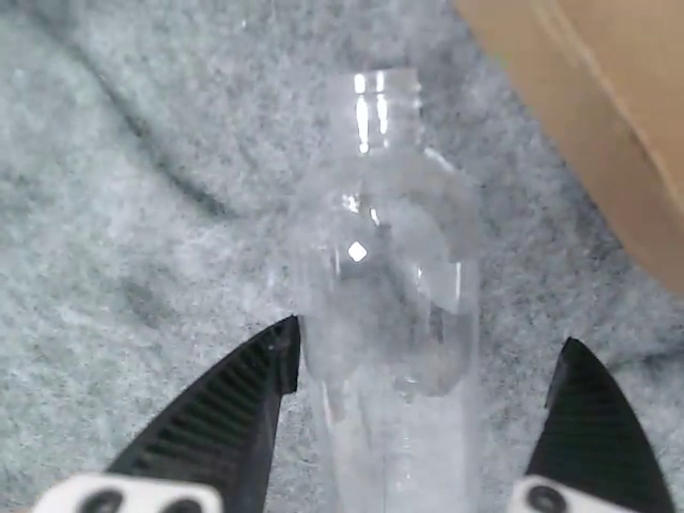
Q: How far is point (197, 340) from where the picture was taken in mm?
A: 148 millimeters or so.
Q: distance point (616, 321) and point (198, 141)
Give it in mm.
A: I get 130 millimeters.
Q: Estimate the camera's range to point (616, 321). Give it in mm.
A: Approximately 145 millimeters.
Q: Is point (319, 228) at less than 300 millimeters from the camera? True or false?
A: true
